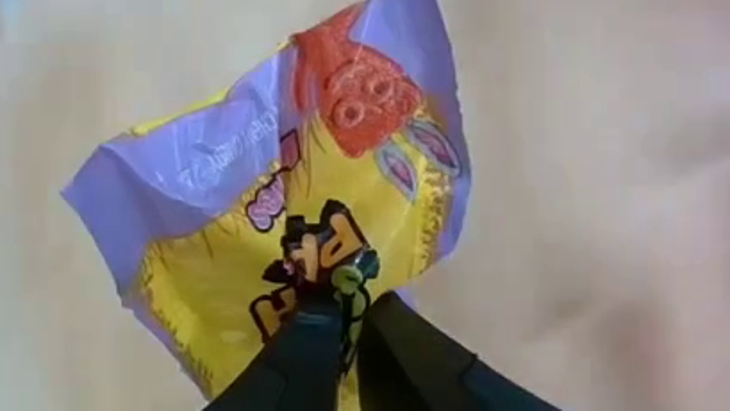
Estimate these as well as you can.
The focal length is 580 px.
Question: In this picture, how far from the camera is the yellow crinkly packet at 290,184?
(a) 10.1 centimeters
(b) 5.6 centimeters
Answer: a

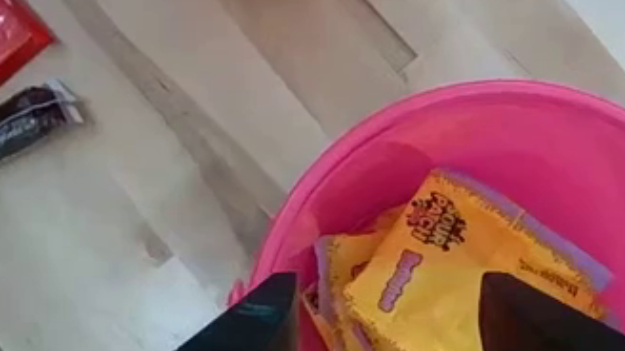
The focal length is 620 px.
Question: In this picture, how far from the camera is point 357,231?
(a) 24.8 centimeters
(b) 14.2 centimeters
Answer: a

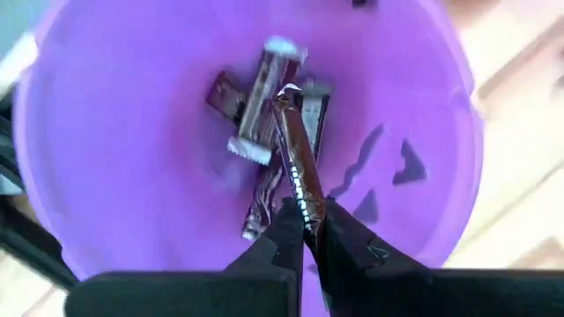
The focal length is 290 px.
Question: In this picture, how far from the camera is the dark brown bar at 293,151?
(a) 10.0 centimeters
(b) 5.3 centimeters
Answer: a

